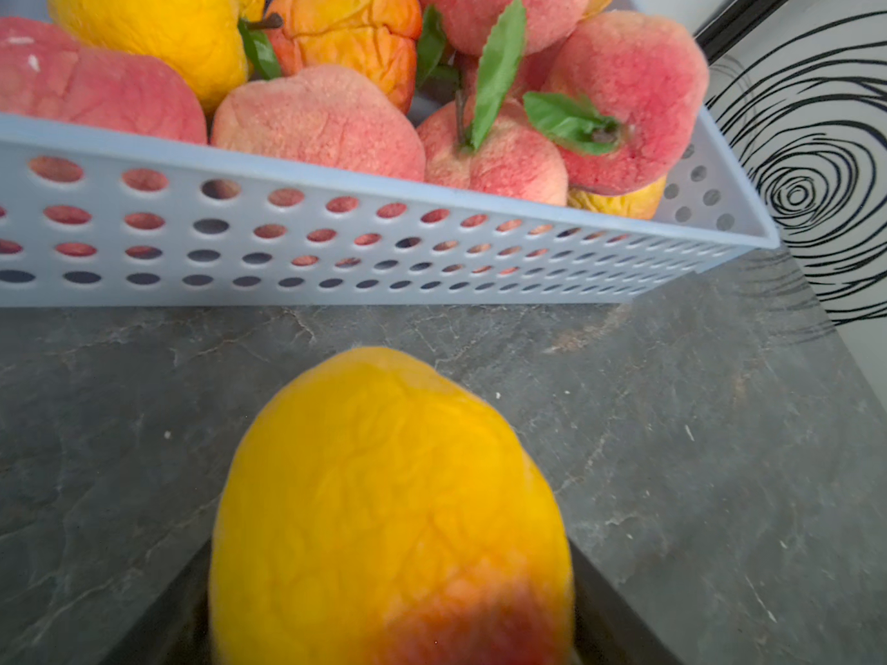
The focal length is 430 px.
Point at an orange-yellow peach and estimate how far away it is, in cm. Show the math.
Location: (351, 15)
Opposite edges: (273, 0), (416, 45)
Apparent span = sqrt((416 - 273)^2 + (45 - 0)^2) = 150 px
Real span: about 5.8 cm
Distance = focal length * real span / apparent span = 430 * 5.8 / 150 = 16.6 cm
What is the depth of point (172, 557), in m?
0.122
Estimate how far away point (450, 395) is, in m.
0.074
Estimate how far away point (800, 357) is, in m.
0.374
